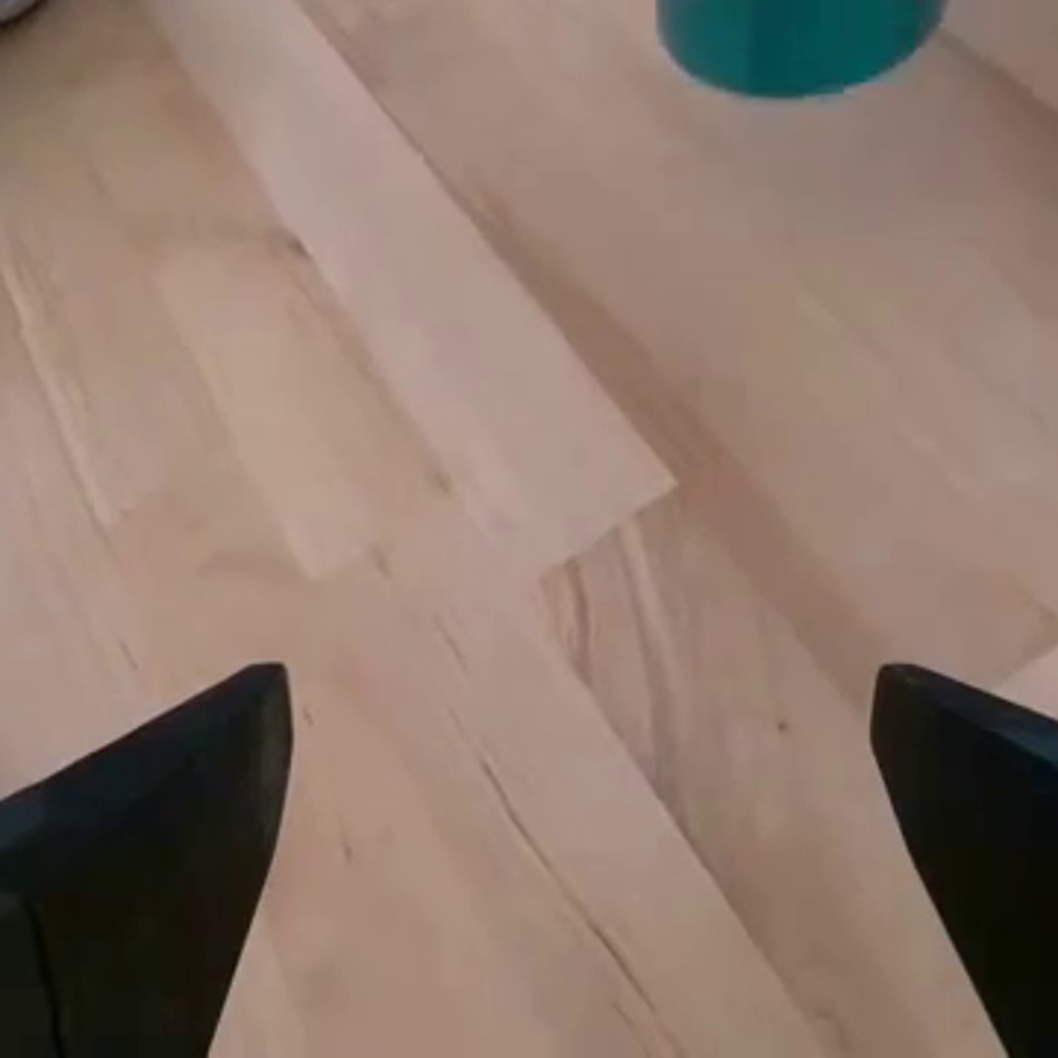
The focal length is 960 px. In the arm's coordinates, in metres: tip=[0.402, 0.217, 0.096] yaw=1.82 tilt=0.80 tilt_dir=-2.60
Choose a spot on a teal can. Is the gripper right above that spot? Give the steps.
Teal can: at (780, 48)
Where the gripper would land: (700, 809)
Offset right in the image ~ 0.033 m
Offset up in the image ~ 0.133 m
Image right, in the arm's axes = (cos(yaw), sin(yaw)) = (cos(1.82), sin(1.82)) = (-0.247, 0.969)
Image up, in the arm's axes = (-sin(yaw), cos(yaw)) = (-0.969, -0.247)
Move = offset right * image right + offset up * image up = 0.033 * (-0.247, 0.969) + 0.133 * (-0.969, -0.247) = (-0.137, -0.001) m
Target = tip + move = (0.402, 0.217) + (-0.137, -0.001) = (0.265, 0.216) m
Length of the move = sqrt((-0.137)**2 + (-0.001)**2) = 0.137 m
Lined up (within 0.02 m)? 0.137 >= 0.02, so no
